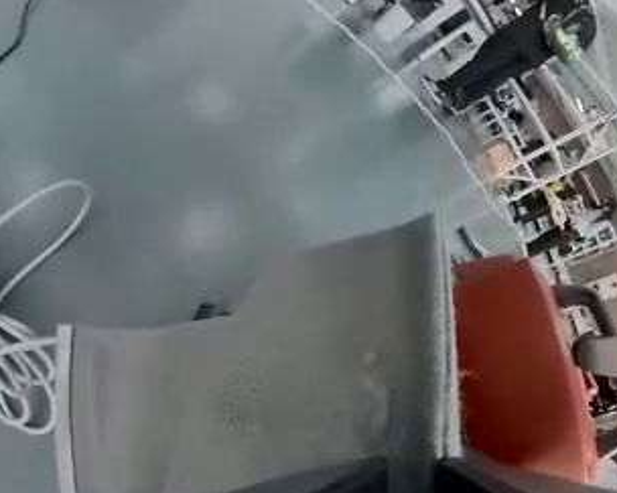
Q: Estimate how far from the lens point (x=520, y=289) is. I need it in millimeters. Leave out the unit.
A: 144
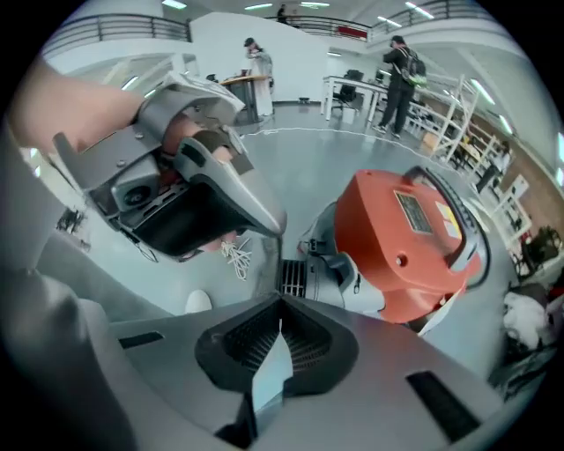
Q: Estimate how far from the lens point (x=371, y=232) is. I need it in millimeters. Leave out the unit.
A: 108
